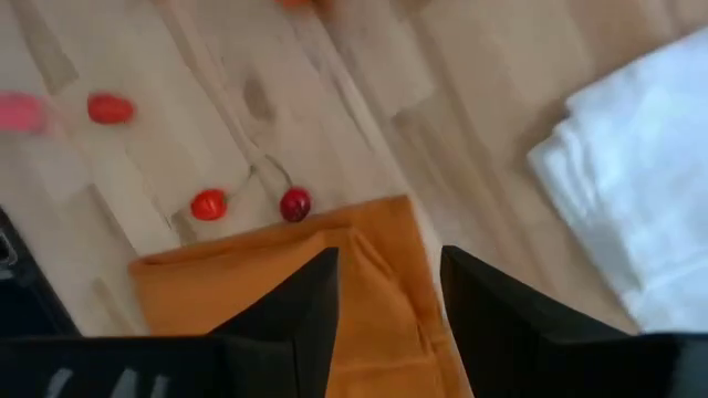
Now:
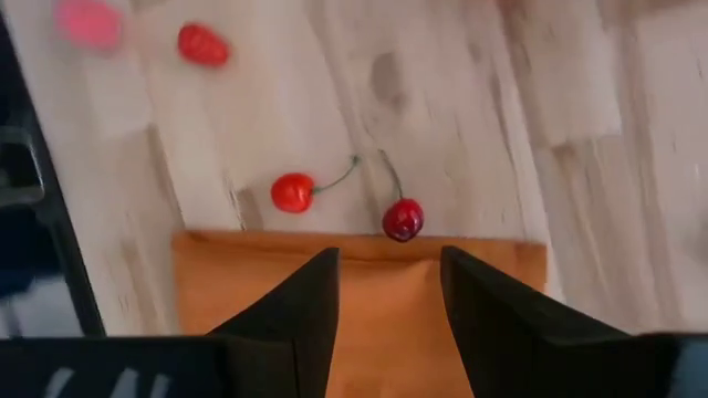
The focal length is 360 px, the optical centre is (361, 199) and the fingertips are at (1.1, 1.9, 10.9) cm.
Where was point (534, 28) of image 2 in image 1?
[350, 28]
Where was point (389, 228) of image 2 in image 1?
[286, 213]
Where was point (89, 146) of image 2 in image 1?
[45, 213]
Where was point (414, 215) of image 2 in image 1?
[303, 199]
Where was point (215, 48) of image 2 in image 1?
[120, 108]
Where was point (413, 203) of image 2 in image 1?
[300, 190]
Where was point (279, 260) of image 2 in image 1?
[213, 261]
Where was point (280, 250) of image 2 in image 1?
[214, 254]
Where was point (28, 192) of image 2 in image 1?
[5, 266]
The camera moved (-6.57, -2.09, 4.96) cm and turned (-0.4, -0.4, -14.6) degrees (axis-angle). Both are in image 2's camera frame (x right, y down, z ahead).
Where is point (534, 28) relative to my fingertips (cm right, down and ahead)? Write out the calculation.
In image 1: (350, 28)
Lens distortion: small
Corrected for the turn = (350, 28) rotated by (0.4, 0.4, 14.6) degrees = (396, 28)
Parallax in x = 396 - 534 = -138 px
Pixels from centre = 396 - 361 = 35 px
Depth = (focal length * move right - pixels from centre * move ahead) / parallax = (360 * (-6.57) - 35 * 4.96) / (-138) = (-2365.2 - 173.6) / (-138) = -2538.8 / (-138) = 18.4 cm
Right of the camera ~ 9.0 cm
Down from the camera ~ -8.9 cm
Offset = (right, down, depth) - fingertips = (9.0, -8.9, 18.4) - (1.1, 1.9, 10.9) = (7.9, -10.8, 7.5) cm
Would the fingertips close on that exact spot? no
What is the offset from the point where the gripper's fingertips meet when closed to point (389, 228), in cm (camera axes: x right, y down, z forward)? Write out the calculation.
In image 1: (286, 213)
Lens distortion: small
Corrected for the turn = (286, 213) rotated by (0.4, 0.4, 14.6) degrees = (288, 191)
Parallax in x = 288 - 389 = -101 px
Pixels from centre = 288 - 361 = -73 px
Depth = (focal length * move right - pixels from centre * move ahead) / parallax = (360 * (-6.57) - (-73) * 4.96) / (-101) = (-2365.2 - (-362.08)) / (-101) = -2003.12 / (-101) = 19.8 cm
Right of the camera = (x - centre x) * depth / focal length = (389 - 361) * 19.8 / 360 = 1.5 cm
Down from the camera = (y - centre y) * depth / focal length = (228 - 199) * 19.8 / 360 = 1.6 cm
Offset = (right, down, depth) - fingertips = (1.5, 1.6, 19.8) - (1.1, 1.9, 10.9) = (0.4, -0.3, 8.9) cm
Would the fingertips close on that exact spot? no
